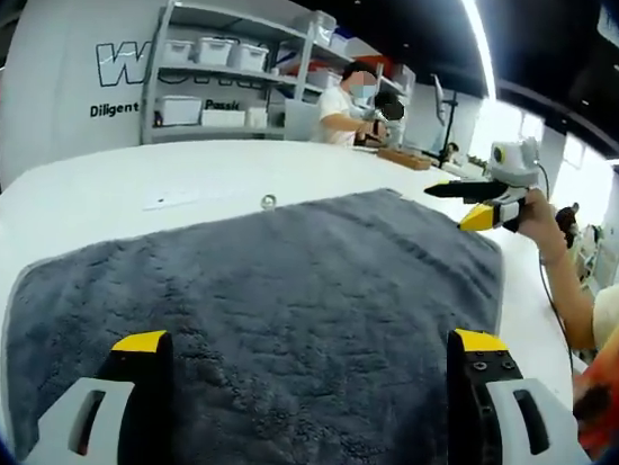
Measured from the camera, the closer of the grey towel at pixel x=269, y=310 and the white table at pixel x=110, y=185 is the grey towel.
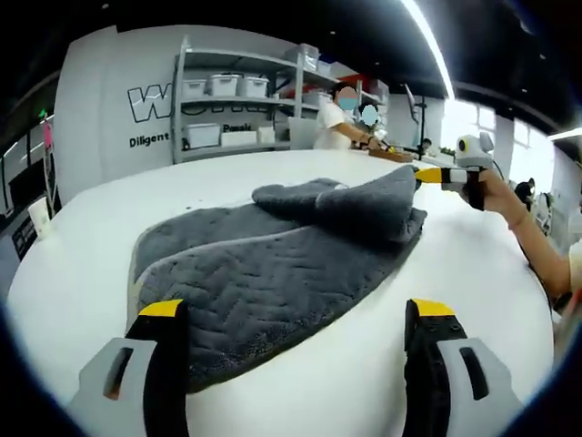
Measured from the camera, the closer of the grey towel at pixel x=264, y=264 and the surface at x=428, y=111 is the grey towel at pixel x=264, y=264.
